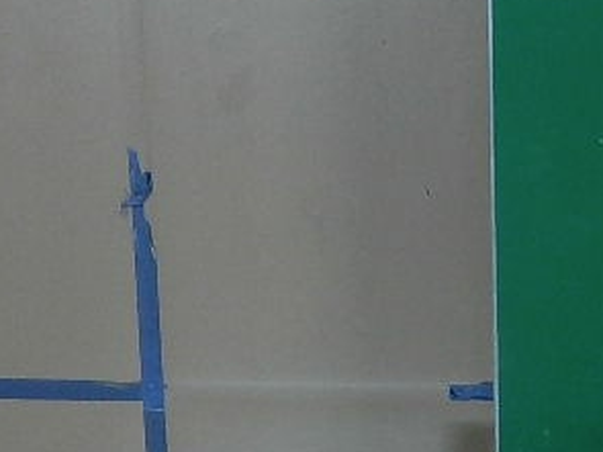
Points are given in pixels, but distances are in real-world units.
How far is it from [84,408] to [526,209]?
242 mm

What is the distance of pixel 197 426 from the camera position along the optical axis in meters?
0.454

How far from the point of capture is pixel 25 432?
0.472 m

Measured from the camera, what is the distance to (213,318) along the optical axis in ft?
1.451

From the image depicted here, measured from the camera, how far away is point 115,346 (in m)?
0.455

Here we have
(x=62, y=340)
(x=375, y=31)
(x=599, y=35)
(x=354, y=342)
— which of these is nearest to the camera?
(x=599, y=35)

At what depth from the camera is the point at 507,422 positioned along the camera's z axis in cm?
34.5

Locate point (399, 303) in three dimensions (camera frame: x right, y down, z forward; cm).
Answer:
(4.4, 3.5, 42.2)

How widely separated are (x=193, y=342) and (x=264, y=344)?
3.4cm

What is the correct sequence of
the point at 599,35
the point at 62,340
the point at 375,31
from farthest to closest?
the point at 62,340 > the point at 375,31 > the point at 599,35

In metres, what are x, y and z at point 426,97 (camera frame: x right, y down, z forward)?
(0.054, -0.056, 0.403)

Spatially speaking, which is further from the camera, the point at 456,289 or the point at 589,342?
the point at 456,289

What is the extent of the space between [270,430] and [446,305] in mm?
102

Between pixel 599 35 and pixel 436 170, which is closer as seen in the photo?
pixel 599 35

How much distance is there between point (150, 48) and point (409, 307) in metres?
0.163

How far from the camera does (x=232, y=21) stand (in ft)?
1.363

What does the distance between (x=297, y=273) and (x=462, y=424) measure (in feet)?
0.333

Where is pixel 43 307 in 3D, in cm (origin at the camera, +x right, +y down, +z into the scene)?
(-11.9, 3.8, 45.9)

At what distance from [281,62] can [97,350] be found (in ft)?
0.527

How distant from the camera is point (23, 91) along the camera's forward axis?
44.2 centimetres

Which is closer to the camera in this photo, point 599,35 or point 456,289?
point 599,35

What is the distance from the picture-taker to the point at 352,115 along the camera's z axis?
411 mm

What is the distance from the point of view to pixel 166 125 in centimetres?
43.0
